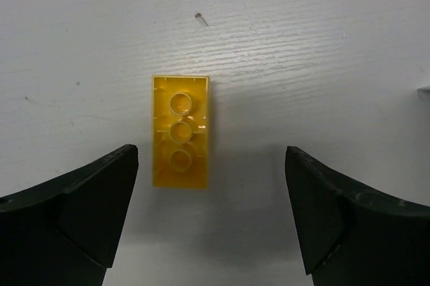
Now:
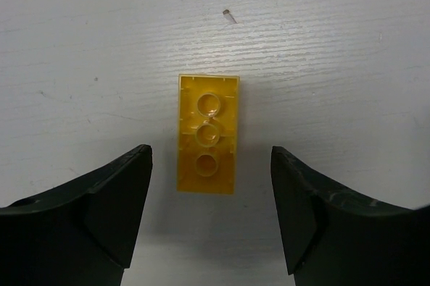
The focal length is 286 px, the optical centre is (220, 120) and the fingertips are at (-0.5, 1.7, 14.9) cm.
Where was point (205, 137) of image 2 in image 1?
[178, 135]
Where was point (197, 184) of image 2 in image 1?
[172, 180]
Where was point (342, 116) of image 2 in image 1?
[312, 110]
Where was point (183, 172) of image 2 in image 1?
[158, 168]
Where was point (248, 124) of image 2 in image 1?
[222, 121]
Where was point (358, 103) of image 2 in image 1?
[326, 97]
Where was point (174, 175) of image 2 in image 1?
[150, 171]
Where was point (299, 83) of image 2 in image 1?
[269, 80]
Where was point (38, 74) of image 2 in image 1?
[22, 80]
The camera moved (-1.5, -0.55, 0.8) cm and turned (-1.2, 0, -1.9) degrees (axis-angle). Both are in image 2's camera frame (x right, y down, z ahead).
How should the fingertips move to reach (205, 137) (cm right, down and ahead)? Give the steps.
Same point in image 1: (178, 135)
Lens distortion: small
With the camera's turn undone = (178, 135) rotated by (1.2, 0, 1.9) degrees = (178, 128)
Shift in x = 178 - 205 = -27 px
Pixels from centre = 178 - 220 = -42 px
Depth = (focal length × move right - pixels from centre × move ahead) / shift = (286 × (-1.5) - (-42) × 0.8) / (-27) = (-429 - (-33.6)) / (-27) = -395.4 / (-27) = 14.6 cm
Right of the camera = (x - centre x) × depth / focal length = (205 - 220) × 14.6 / 286 = -0.8 cm
Down from the camera = (y - centre y) × depth / focal length = (137 - 120) × 14.6 / 286 = 0.9 cm
From the fingertips = (right, down, depth) - fingertips = (-0.8, 0.9, 14.6) - (-0.5, 1.7, 14.9) = (-0.3, -0.8, -0.3) cm
Would closing now pinch that exact spot? yes
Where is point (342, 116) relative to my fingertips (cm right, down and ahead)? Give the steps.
Same point in image 1: (312, 110)
Lens distortion: small
With the camera's turn undone = (312, 110) rotated by (1.2, 0, 1.9) degrees = (312, 107)
Shift in x = 312 - 342 = -30 px
Pixels from centre = 312 - 220 = 92 px
Depth = (focal length × move right - pixels from centre × move ahead) / shift = (286 × (-1.5) - 92 × 0.8) / (-30) = (-429 - 73.6) / (-30) = -502.6 / (-30) = 16.8 cm
Right of the camera = (x - centre x) × depth / focal length = (342 - 220) × 16.8 / 286 = 7.2 cm
Down from the camera = (y - centre y) × depth / focal length = (116 - 120) × 16.8 / 286 = -0.2 cm
From the fingertips = (right, down, depth) - fingertips = (7.2, -0.2, 16.8) - (-0.5, 1.7, 14.9) = (7.7, -1.9, 1.9) cm
Would closing now pinch that exact spot? no
